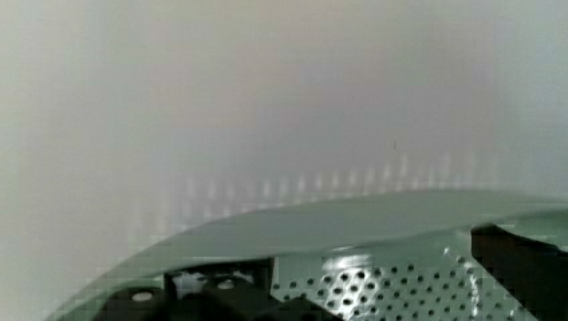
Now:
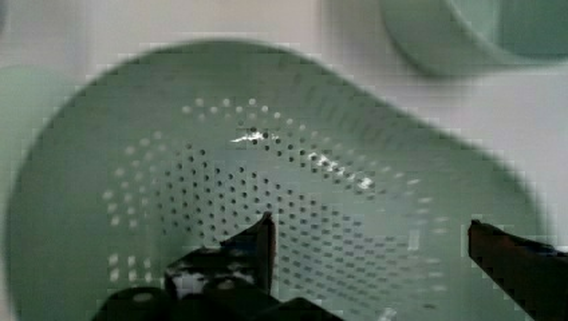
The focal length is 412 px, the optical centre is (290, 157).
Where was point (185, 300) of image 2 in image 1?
on the gripper
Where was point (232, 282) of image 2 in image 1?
on the gripper
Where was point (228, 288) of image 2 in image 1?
on the gripper
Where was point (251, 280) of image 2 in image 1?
on the gripper
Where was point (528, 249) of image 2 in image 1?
on the gripper
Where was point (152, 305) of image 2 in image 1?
on the gripper
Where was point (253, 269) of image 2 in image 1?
on the gripper
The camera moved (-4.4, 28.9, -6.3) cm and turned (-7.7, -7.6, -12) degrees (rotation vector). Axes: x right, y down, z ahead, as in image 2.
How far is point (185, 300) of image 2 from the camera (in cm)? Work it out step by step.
Same point in image 1: it moves with the camera, so can't triangulate
Depth by eye ≈ 10.1 cm
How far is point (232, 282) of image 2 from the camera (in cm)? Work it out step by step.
Same point in image 1: it moves with the camera, so can't triangulate
Depth by eye ≈ 10.1 cm
